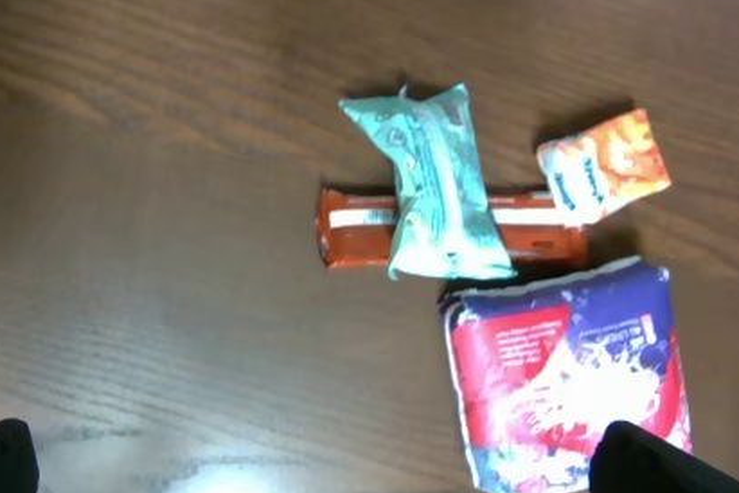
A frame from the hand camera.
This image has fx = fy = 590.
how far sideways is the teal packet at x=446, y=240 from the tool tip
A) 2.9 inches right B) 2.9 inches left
A

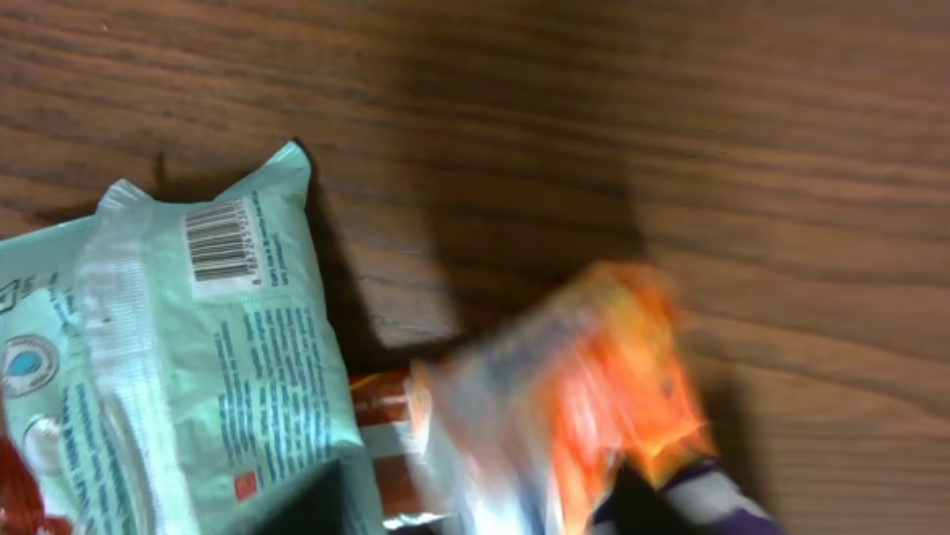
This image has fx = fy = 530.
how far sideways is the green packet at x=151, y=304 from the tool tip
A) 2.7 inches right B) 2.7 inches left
B

